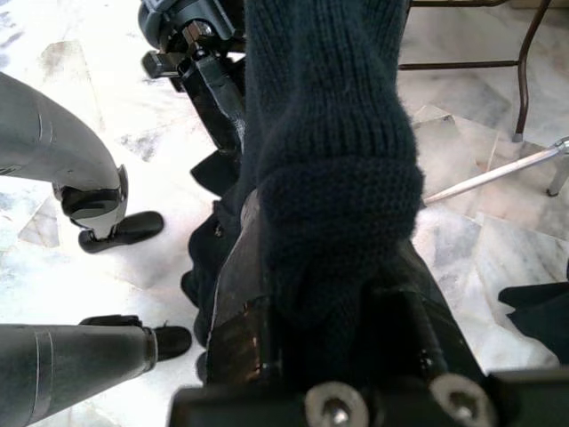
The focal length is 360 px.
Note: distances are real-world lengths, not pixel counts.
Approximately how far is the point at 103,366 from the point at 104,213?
0.749 feet

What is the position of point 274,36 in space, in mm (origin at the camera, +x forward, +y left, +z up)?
(65, 2, 31)

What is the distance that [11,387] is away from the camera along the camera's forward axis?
10.53 inches

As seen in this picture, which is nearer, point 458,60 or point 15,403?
point 15,403

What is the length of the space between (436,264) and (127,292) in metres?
0.739

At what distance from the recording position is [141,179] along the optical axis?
0.866 metres

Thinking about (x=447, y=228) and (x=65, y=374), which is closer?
(x=65, y=374)

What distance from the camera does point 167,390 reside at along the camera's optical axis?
0.722 meters

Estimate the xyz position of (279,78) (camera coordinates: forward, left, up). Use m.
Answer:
(0.067, 0.001, 0.024)

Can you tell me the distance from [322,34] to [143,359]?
1.604 feet

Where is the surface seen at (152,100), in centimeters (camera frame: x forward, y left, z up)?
(94.5, 35.7, 28.3)

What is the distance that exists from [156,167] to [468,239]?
2.692 ft

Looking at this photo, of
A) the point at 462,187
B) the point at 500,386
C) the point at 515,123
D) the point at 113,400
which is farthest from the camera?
the point at 515,123

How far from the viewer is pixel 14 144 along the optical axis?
0.322m

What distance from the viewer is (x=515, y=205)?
0.981 meters

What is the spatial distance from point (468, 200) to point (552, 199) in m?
0.251

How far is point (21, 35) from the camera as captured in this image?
3.128ft

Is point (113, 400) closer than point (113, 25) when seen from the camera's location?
Yes

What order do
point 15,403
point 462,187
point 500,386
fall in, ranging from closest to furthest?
point 500,386 → point 15,403 → point 462,187

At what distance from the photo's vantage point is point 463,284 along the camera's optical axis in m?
0.892

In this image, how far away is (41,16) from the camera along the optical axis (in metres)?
0.977

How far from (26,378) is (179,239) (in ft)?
1.821

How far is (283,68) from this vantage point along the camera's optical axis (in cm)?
6.6
